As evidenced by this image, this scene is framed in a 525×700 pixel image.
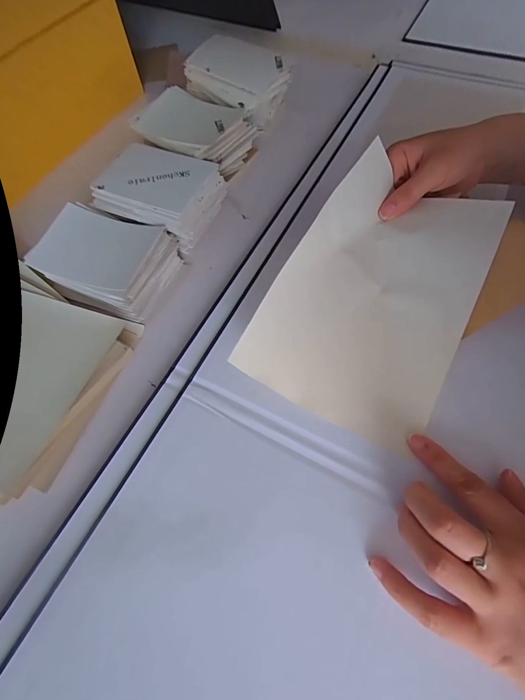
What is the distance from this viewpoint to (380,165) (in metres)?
0.286

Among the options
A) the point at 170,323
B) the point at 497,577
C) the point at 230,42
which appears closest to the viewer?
the point at 497,577

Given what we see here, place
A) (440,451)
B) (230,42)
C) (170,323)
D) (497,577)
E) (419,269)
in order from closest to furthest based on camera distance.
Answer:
1. (497,577)
2. (440,451)
3. (419,269)
4. (170,323)
5. (230,42)

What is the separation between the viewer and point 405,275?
0.279 metres

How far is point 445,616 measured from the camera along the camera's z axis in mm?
175

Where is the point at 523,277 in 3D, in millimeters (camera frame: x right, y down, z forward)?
(201, -56, 247)

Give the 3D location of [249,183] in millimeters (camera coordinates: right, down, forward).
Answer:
(-16, -204, 393)

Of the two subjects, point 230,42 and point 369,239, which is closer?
point 369,239

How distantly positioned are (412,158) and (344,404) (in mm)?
232

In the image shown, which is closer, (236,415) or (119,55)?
(236,415)

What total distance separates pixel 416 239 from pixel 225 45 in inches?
14.16

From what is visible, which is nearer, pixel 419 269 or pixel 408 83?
pixel 419 269

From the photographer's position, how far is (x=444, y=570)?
0.557 feet

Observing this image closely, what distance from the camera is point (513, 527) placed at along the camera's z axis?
0.596 ft

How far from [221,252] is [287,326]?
0.501 ft

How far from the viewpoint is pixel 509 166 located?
29.0 cm

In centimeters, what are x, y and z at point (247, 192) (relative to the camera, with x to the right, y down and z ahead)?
(-1.9, -19.1, 38.7)

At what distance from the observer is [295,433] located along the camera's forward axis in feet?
0.812

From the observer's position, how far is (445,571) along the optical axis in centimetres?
16.9

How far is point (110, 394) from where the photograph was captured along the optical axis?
278 mm

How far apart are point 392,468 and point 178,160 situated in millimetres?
356

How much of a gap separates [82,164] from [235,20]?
0.419m

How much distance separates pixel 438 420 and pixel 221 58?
18.62 inches
